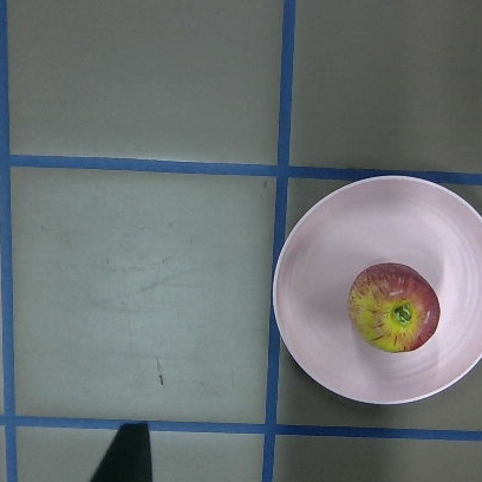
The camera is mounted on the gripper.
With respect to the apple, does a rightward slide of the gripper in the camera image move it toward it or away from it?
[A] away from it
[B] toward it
B
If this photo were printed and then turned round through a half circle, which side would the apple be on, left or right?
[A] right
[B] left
B
